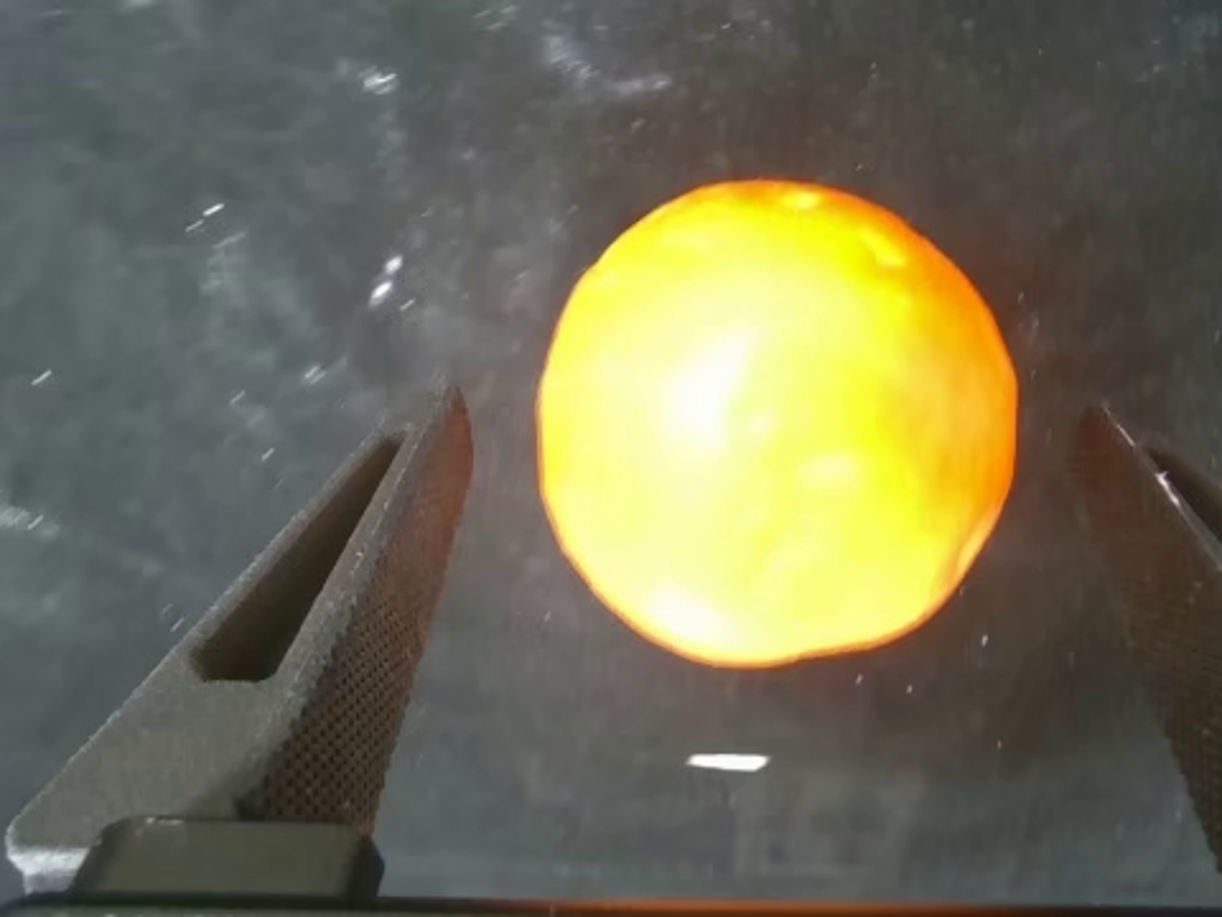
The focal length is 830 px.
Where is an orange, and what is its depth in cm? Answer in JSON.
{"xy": [777, 393], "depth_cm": 9.7}
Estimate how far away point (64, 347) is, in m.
0.160
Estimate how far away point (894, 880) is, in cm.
24.5
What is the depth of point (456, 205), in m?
0.147
